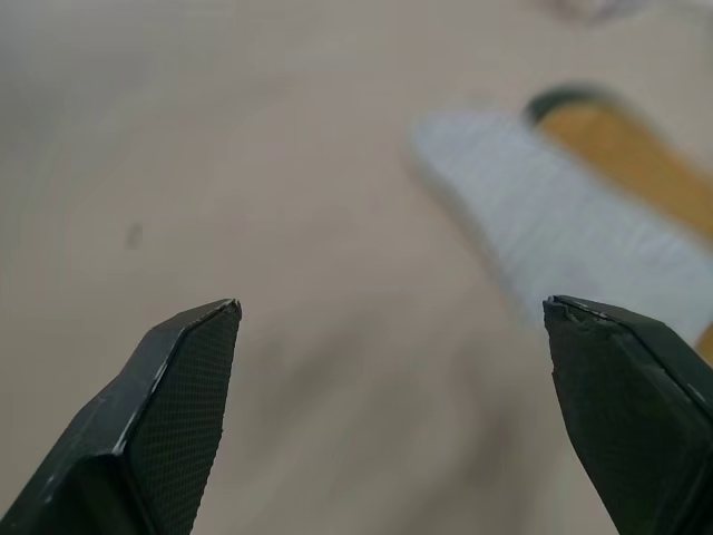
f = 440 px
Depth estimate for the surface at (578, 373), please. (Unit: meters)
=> 0.084 m
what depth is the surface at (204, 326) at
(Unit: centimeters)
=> 8.1 cm
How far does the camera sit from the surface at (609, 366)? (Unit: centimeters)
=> 7.3 cm
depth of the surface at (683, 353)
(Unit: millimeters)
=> 65 mm
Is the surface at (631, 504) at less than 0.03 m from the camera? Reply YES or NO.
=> NO
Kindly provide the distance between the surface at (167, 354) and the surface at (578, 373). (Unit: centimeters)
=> 7.4 cm
